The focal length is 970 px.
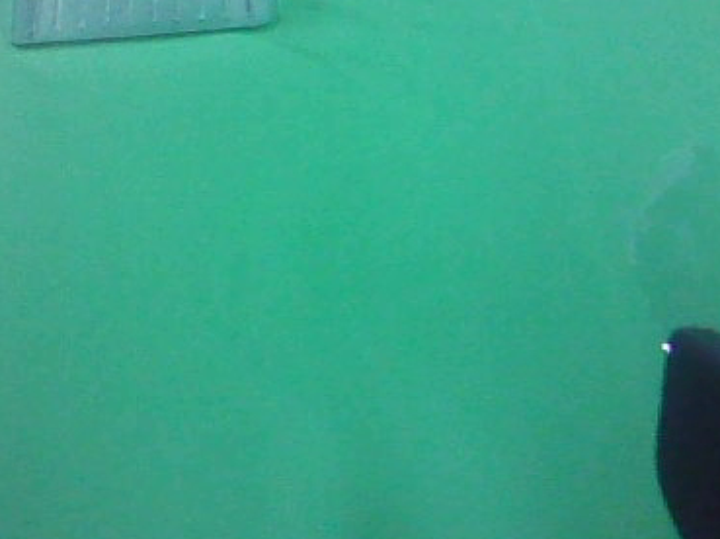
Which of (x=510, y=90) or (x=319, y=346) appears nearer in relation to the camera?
(x=319, y=346)

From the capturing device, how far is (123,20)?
404mm

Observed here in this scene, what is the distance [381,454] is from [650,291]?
0.375 ft

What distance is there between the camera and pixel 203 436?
33.5 cm

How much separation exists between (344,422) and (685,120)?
18.6cm

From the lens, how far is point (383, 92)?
0.41 metres

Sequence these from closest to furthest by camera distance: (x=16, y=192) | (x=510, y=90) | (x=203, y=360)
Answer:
(x=203, y=360)
(x=16, y=192)
(x=510, y=90)

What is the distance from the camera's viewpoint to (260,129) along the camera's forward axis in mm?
395

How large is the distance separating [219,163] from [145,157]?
3.1 centimetres

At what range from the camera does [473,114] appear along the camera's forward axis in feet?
1.31

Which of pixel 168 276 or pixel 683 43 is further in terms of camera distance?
pixel 683 43

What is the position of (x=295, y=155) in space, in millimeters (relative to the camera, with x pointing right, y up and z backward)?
(-26, 46, -389)

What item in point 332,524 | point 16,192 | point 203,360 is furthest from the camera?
point 16,192

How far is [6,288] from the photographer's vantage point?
1.177 feet

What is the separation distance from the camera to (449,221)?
0.38 meters

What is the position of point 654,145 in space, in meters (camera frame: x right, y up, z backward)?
(0.116, 0.049, -0.394)

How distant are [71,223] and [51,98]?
2.52 inches

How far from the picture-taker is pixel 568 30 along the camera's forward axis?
423mm

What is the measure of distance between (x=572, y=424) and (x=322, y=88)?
0.542 feet

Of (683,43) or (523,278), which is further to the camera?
(683,43)

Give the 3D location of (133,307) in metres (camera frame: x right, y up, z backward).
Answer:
(-0.083, -0.014, -0.356)

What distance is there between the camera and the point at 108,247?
367 millimetres

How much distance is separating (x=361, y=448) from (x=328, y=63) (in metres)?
0.17
